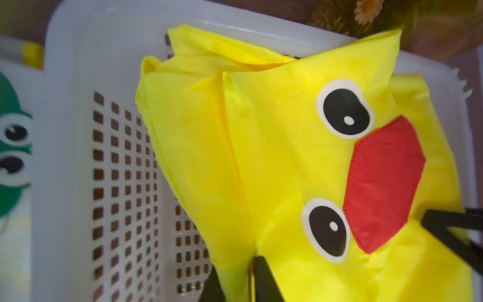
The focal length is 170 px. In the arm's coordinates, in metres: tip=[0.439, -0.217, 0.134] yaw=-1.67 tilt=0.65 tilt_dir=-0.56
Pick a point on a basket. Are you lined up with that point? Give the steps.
Basket: pixel (118, 244)
Spot straight below the gripper: (242, 259)
Gap right in the image ~ -0.072 m
Gap up in the image ~ 0.003 m
Image right, in the arm's axes = (cos(yaw), sin(yaw)) = (cos(-1.67), sin(-1.67)) = (-0.099, -0.995)
Image up, in the arm's axes = (-sin(yaw), cos(yaw)) = (0.995, -0.099)
Move = gap right * image right + gap up * image up = -0.072 * (-0.099, -0.995) + 0.003 * (0.995, -0.099) = (0.010, 0.071) m
Goal = tip + move = (0.439, -0.217) + (0.010, 0.071) = (0.449, -0.146) m
Distance to move = sqrt(0.010**2 + 0.071**2) = 0.072 m
Lined up (within 0.02 m)? 0.072 >= 0.02, so no
